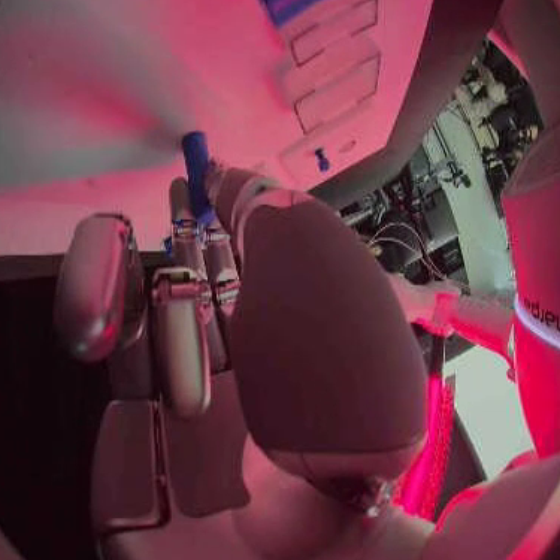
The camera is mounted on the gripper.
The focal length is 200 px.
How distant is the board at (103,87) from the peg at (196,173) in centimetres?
Roughly 6.8 centimeters.
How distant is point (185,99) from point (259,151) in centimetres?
Roughly 9.0 centimeters.
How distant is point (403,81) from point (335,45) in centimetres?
Roughly 12.7 centimeters.
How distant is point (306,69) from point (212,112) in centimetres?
Roughly 6.4 centimeters.
